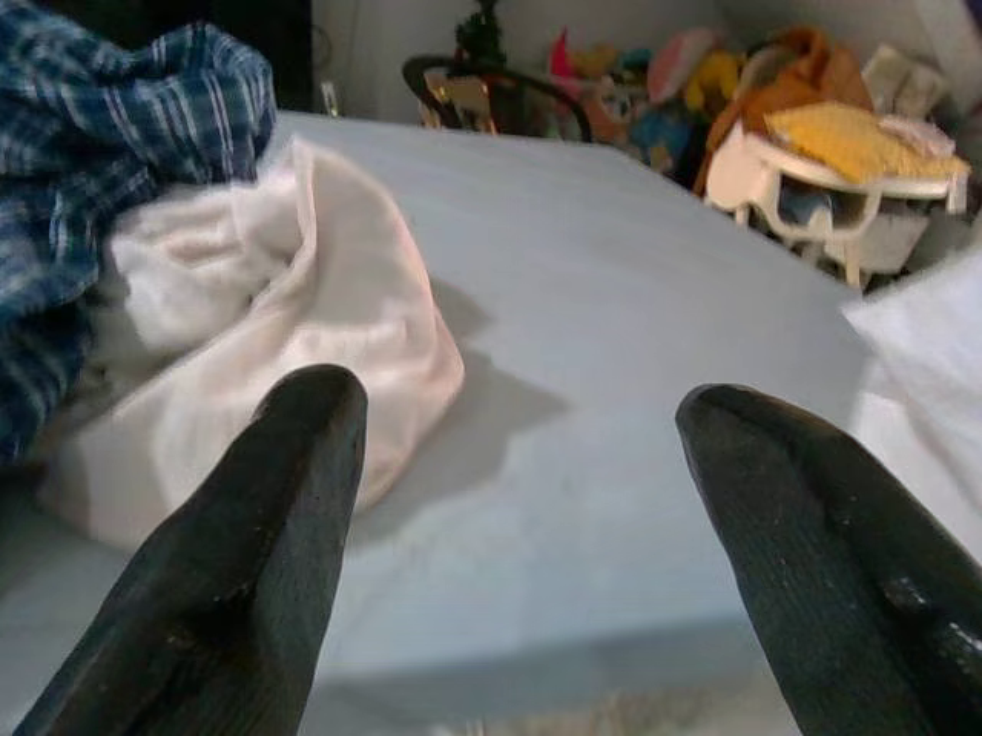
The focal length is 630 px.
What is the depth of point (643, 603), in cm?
23.9
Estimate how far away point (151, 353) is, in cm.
24.7
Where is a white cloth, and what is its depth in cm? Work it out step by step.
Location: (237, 284)
Endpoints: (57, 441), (427, 280)
Span in the image = √((427 − 57)² + (441 − 280)²) = 404 px
Real span ≈ 15.4 cm
Distance = focal length × real span ÷ span in the image = 630 × 15.4 ÷ 404 = 24.0 cm
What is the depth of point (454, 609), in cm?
22.5
